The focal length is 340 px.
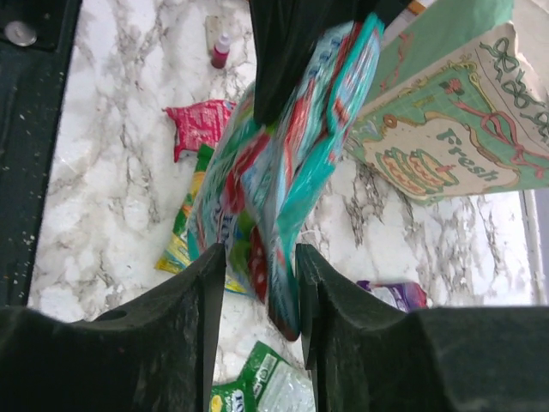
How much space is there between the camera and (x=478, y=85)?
0.278 m

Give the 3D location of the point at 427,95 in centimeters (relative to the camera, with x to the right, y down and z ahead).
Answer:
(14.6, -10.7, 32.2)

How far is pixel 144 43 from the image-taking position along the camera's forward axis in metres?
0.430

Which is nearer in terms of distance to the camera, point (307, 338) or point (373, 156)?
point (307, 338)

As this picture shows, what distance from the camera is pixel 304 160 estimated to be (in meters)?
0.124

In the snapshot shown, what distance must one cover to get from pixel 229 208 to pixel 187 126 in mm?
274

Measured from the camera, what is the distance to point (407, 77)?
0.331 metres

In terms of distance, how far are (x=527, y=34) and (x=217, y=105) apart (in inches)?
12.61

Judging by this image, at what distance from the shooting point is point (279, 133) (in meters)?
0.135

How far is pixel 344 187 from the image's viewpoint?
0.475 metres

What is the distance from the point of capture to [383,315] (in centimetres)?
7.0

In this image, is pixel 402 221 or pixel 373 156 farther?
pixel 402 221

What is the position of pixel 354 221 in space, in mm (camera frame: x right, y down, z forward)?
(109, 20, 468)

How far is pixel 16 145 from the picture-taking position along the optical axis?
361 mm

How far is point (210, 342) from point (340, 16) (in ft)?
0.436

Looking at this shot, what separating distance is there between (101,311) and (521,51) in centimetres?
44.2

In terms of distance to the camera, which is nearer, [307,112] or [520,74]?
[307,112]

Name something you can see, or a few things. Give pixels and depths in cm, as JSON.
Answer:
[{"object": "paper bag", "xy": [437, 146], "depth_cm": 35.4}, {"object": "teal packet", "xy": [283, 172], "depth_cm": 12.2}]
